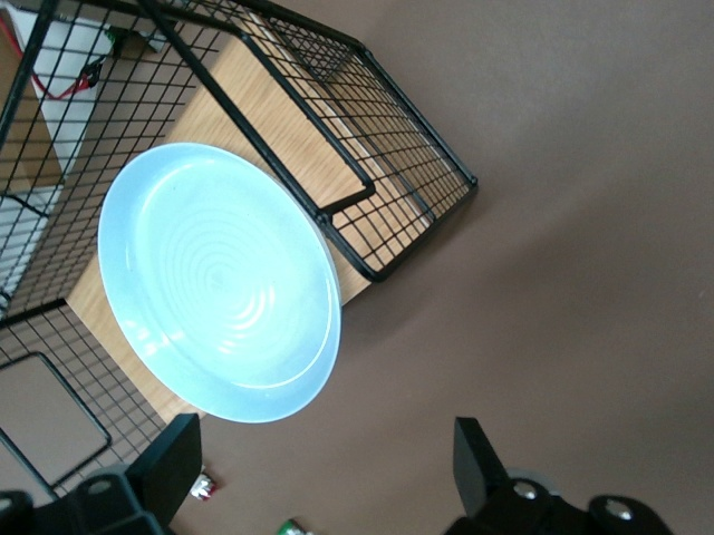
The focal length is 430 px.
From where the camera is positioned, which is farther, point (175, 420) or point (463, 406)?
point (463, 406)

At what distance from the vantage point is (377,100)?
0.312 m

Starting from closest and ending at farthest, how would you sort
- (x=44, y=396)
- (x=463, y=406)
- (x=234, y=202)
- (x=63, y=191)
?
(x=234, y=202) → (x=463, y=406) → (x=63, y=191) → (x=44, y=396)

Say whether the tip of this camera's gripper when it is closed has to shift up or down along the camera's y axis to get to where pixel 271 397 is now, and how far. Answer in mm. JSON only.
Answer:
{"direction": "down", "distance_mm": 27}

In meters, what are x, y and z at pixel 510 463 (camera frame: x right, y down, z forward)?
(0.153, 0.197, 0.434)

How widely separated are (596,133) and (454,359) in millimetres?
232

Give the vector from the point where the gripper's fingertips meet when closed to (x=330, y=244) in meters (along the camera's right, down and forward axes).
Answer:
(-0.006, -0.074, 0.081)

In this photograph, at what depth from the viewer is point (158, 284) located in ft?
1.004

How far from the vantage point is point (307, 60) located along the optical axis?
9.33 inches

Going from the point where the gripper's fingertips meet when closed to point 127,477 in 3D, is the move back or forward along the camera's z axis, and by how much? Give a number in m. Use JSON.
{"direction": "back", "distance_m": 0.051}

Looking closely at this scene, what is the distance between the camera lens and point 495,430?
16.91 inches

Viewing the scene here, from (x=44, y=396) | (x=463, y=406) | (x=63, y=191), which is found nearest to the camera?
(x=463, y=406)

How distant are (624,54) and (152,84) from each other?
1.376 feet

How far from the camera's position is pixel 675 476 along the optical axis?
0.375 m

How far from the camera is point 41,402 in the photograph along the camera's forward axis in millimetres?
726

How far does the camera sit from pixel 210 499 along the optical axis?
2.154 feet

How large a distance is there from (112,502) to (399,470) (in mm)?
443

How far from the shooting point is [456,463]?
0.143 metres

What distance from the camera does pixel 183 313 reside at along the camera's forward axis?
305 mm

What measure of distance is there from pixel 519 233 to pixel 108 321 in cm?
34.4

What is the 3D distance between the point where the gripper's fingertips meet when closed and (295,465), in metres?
0.448

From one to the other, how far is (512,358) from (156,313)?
0.306 metres

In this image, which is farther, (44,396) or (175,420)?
(44,396)

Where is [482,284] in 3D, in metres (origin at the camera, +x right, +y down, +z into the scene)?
(0.110, 0.014, 0.388)

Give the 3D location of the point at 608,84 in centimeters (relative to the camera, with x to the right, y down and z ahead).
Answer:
(17.8, -13.3, 30.6)

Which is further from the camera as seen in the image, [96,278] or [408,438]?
[408,438]

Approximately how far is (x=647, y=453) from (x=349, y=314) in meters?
0.299
